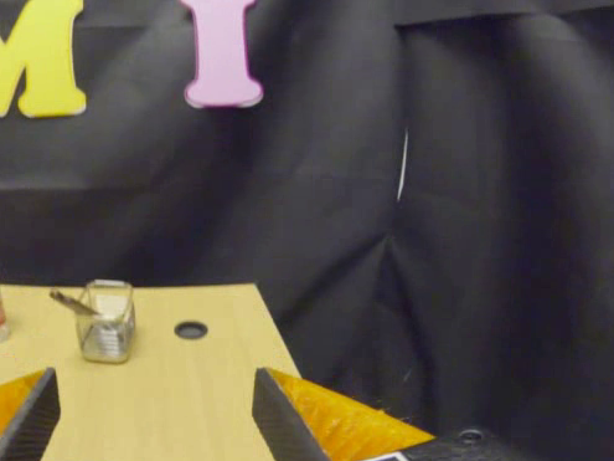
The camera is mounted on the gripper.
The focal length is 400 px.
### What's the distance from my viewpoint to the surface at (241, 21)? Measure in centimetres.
71.4

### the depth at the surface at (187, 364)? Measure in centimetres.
53.7

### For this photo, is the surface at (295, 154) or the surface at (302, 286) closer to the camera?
surface at (295, 154)

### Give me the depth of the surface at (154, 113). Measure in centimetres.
72.9

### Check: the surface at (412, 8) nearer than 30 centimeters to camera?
no

